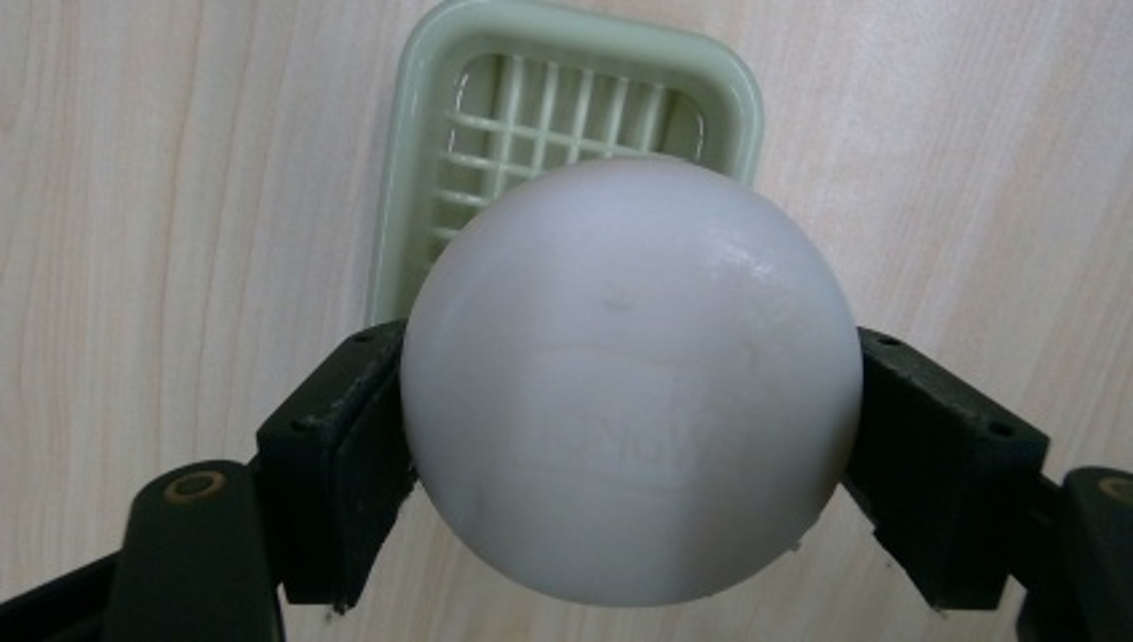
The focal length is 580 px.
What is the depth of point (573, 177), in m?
0.075
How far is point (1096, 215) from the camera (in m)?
0.164
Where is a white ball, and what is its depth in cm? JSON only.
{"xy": [631, 362], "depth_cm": 7.1}
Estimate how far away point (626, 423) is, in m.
0.073
